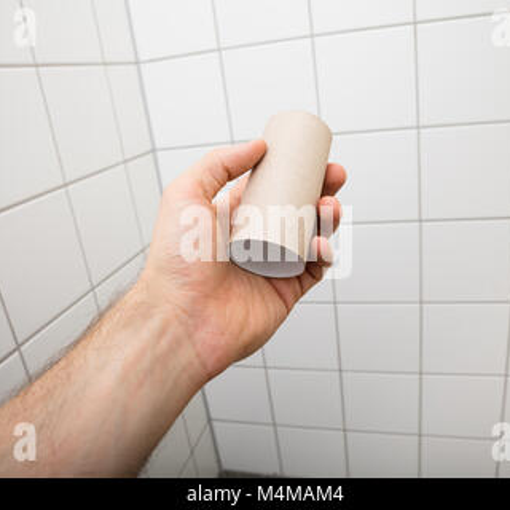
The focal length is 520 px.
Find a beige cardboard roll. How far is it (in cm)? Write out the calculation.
Location: (282, 196)
Opposite edges: (262, 274), (305, 112)
Span in the image = √((305 - 262)² + (274 - 112)²) = 168 px
Real span ≈ 9.6 cm
Distance from the camera = focal length × real span / span in the image = 520 × 9.6 / 168 = 29.7 cm
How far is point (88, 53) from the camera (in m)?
0.404
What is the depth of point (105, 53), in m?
0.425
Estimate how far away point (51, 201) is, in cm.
36.3
